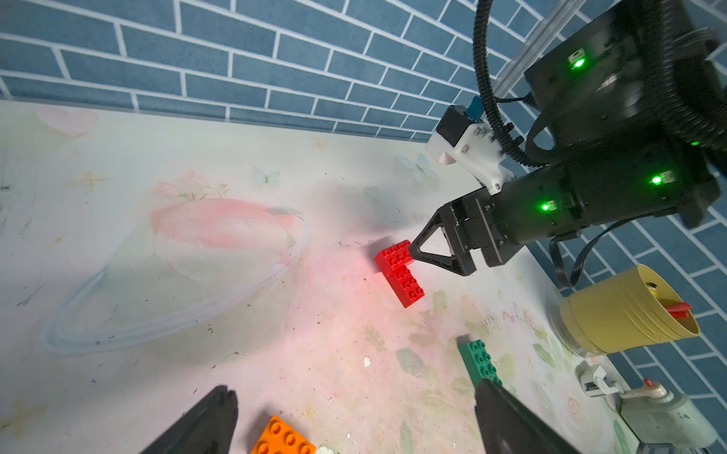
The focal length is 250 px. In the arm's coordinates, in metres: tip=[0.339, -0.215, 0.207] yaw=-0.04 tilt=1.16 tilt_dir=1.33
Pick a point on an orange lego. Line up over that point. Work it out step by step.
Orange lego: pixel (281, 440)
Spot straight below the gripper: (270, 423)
Gap right in the picture: about 0.011 m
Gap up in the picture: about -0.012 m
Picture right, in the arm's axes = (cos(yaw), sin(yaw)) = (cos(-0.04), sin(-0.04)) = (0.999, -0.040)
Picture up, in the arm's axes = (-sin(yaw), cos(yaw)) = (0.040, 0.999)
Move = gap right * picture right + gap up * picture up = 0.011 * (0.999, -0.040) + (-0.012) * (0.040, 0.999) = (0.011, -0.012) m
Goal = tip + move = (0.339, -0.215) + (0.011, -0.012) = (0.350, -0.227) m
Length of the move = sqrt(0.011^2 + (-0.012)^2) = 0.016 m
Lined up before the move (within 0.02 m)? 0.016 < 0.02, so yes
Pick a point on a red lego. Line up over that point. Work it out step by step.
Red lego: pixel (392, 259)
Spot straight below the gripper: (270, 423)
Gap right in the picture: about 0.128 m
Gap up in the picture: about 0.180 m
Picture right, in the arm's axes = (cos(yaw), sin(yaw)) = (cos(-0.04), sin(-0.04)) = (0.999, -0.040)
Picture up, in the arm's axes = (-sin(yaw), cos(yaw)) = (0.040, 0.999)
Move = gap right * picture right + gap up * picture up = 0.128 * (0.999, -0.040) + 0.180 * (0.040, 0.999) = (0.135, 0.175) m
Goal = tip + move = (0.339, -0.215) + (0.135, 0.175) = (0.474, -0.040) m
Length of the move = sqrt(0.135^2 + 0.175^2) = 0.221 m
Lined up before the move (within 0.02 m)? 0.221 >= 0.02, so no
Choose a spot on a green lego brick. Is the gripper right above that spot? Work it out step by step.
Green lego brick: pixel (475, 356)
Spot straight below the gripper: (270, 423)
Gap right in the picture: about 0.263 m
Gap up in the picture: about 0.077 m
Picture right, in the arm's axes = (cos(yaw), sin(yaw)) = (cos(-0.04), sin(-0.04)) = (0.999, -0.040)
Picture up, in the arm's axes = (-sin(yaw), cos(yaw)) = (0.040, 0.999)
Move = gap right * picture right + gap up * picture up = 0.263 * (0.999, -0.040) + 0.077 * (0.040, 0.999) = (0.266, 0.066) m
Goal = tip + move = (0.339, -0.215) + (0.266, 0.066) = (0.605, -0.149) m
Length of the move = sqrt(0.266^2 + 0.066^2) = 0.274 m
Lined up (within 0.02 m)? 0.274 >= 0.02, so no
